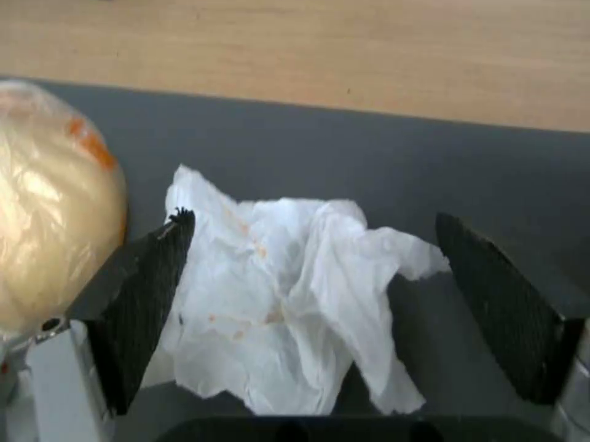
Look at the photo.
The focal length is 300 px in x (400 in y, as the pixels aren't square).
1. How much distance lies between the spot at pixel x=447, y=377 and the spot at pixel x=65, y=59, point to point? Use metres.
0.328 meters
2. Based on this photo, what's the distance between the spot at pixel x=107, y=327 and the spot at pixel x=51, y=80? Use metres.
0.236 meters
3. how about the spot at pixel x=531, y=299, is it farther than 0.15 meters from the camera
no
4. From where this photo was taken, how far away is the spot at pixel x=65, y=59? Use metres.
0.252 meters
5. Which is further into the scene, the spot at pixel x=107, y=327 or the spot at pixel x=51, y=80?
the spot at pixel x=51, y=80
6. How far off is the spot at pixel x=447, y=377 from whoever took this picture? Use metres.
0.129 meters
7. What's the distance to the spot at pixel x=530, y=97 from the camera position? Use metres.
0.271 meters
